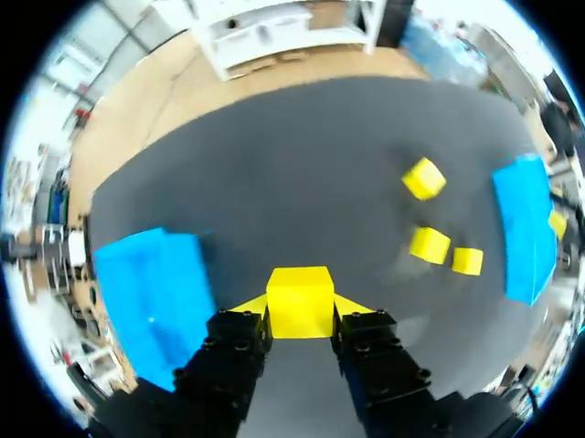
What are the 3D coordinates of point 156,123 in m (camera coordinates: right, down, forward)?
(-1.130, -0.779, 1.034)

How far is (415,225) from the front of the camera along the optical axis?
0.197m

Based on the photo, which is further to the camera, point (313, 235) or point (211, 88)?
point (211, 88)

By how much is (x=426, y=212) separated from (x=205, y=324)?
11.29 inches

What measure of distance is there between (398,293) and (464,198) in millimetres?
163

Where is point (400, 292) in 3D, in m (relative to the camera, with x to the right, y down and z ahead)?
(0.116, 0.081, 0.193)

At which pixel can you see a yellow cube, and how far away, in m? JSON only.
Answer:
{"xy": [299, 290], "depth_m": 0.098}

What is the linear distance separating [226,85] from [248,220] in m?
1.339

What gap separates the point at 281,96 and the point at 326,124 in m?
0.075

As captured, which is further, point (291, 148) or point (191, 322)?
point (291, 148)

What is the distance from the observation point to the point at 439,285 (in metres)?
0.190

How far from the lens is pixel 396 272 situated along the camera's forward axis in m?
0.195

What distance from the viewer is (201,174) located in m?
0.214

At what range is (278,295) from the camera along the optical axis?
0.098 metres

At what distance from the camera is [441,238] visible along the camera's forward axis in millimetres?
166

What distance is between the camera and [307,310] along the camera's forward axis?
98 mm

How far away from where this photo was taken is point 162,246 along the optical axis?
5.58 inches

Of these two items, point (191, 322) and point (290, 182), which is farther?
point (290, 182)
